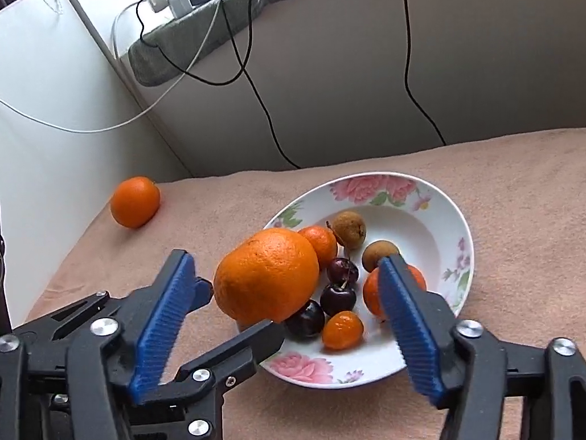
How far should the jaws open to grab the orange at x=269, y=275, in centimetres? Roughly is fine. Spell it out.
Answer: Seven centimetres
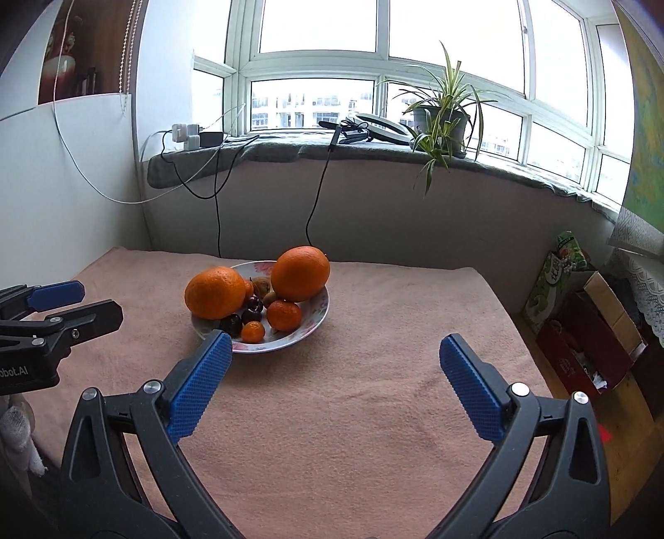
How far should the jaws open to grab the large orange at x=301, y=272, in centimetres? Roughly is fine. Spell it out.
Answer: Seven centimetres
